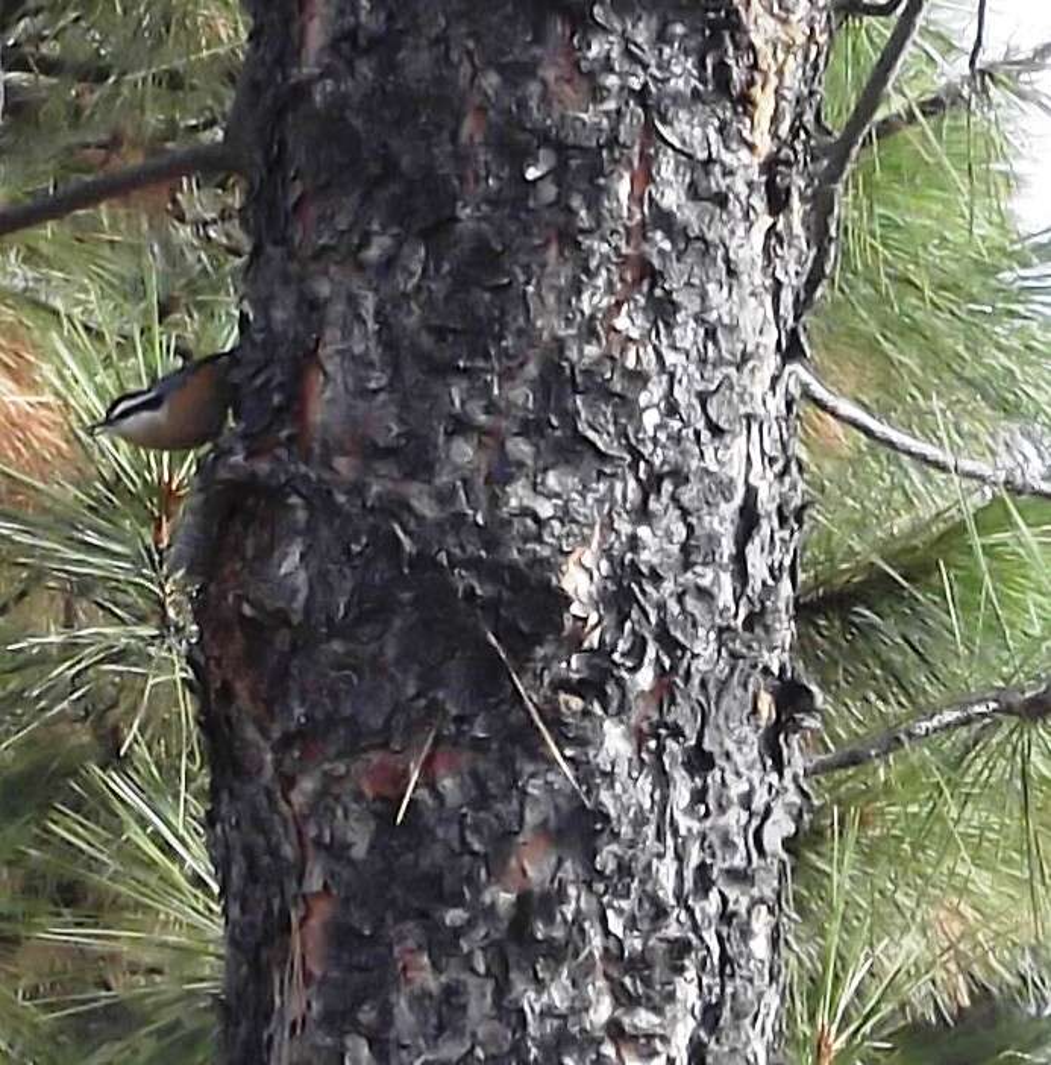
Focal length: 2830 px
Input: Tell me how wide the bird at x=173, y=407 is. I need it in m.
Output: 0.05 m
Input: So which is further, the dead pine needle at x=536, y=715 or the pine branch at x=938, y=727?
Output: The pine branch
Input: Tell me the actual length of the dead pine needle at x=536, y=715. I need it in m.
Output: 0.11 m
